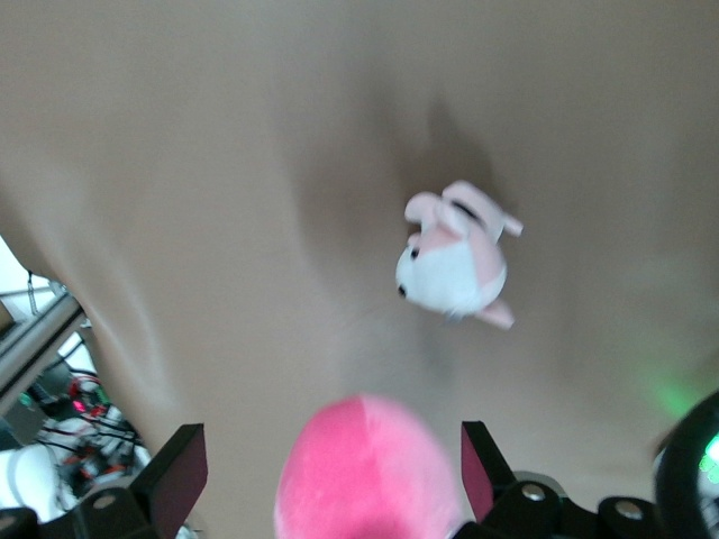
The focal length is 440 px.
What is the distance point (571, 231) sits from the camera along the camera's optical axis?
572 mm

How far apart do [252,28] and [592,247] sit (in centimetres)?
49.8

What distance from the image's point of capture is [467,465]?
0.142 metres

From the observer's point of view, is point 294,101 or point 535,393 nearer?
point 294,101

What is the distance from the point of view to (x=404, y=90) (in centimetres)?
48.8

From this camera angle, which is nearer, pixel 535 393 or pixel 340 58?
pixel 340 58

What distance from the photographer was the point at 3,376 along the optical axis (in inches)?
18.14

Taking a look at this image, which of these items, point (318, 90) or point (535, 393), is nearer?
point (318, 90)

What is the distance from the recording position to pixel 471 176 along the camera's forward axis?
0.538 meters

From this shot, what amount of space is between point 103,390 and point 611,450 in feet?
2.856

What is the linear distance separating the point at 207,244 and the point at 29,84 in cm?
25.0

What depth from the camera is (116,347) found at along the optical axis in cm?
63.7

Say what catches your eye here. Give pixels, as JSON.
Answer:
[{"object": "toy", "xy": [365, 472]}]

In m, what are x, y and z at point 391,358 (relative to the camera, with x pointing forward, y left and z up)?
(0.668, -0.045, -0.134)

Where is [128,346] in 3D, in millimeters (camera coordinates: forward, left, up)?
(637, 345, -111)

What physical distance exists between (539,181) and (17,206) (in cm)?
64.9

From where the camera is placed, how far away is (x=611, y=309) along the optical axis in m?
0.626

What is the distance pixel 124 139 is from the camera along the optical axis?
0.499m
